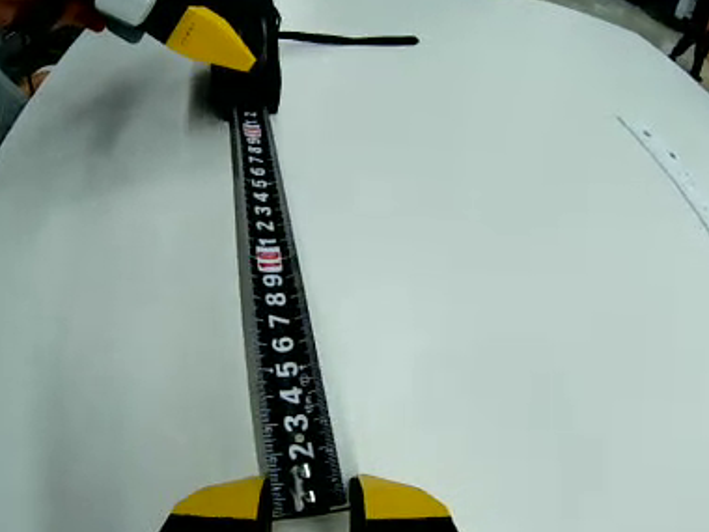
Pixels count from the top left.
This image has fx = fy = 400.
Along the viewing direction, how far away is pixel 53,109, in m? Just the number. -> 0.262
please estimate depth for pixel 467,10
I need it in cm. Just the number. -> 44.4
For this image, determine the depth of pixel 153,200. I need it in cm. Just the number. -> 19.6
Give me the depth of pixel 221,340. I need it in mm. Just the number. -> 154
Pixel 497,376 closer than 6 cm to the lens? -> no
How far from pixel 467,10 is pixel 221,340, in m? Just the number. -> 0.524
